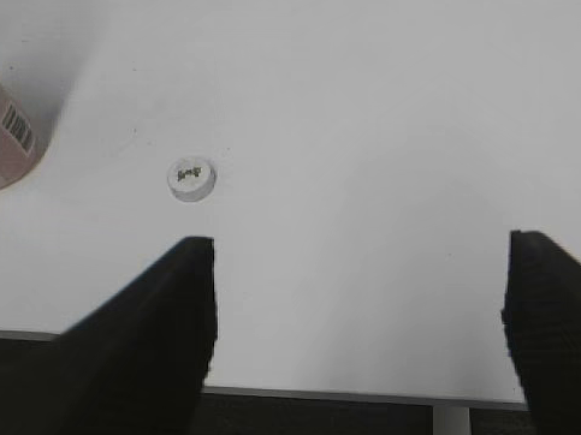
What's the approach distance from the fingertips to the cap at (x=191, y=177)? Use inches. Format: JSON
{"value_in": 10.1}
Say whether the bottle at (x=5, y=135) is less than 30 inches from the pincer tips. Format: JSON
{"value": true}
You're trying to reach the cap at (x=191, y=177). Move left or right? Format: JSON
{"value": "left"}
